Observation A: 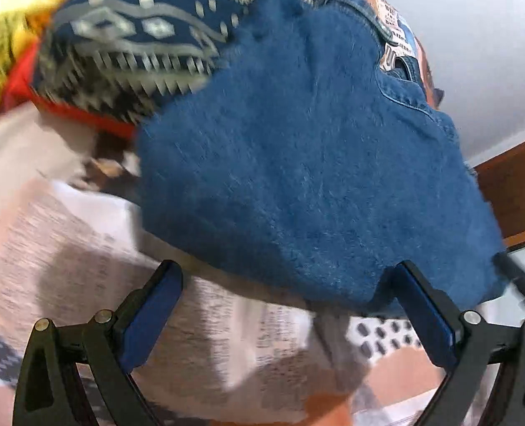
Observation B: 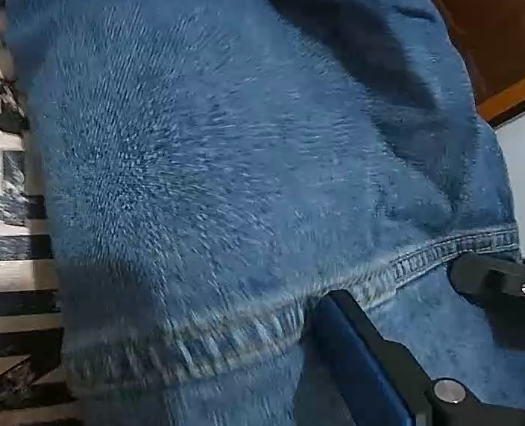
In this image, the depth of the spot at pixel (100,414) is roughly 10 cm.
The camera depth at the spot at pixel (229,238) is 11 cm.
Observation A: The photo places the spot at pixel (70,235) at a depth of 11 cm.
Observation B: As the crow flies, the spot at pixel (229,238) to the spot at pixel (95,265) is 3 cm.
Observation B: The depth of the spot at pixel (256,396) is 11 cm.
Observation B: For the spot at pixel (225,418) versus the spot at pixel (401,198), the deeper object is the spot at pixel (401,198).
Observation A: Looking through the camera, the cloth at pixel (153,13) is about 8 cm away.
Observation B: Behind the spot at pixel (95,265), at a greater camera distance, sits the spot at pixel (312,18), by 5 cm.
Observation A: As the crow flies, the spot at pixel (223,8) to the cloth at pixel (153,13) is 6 cm.
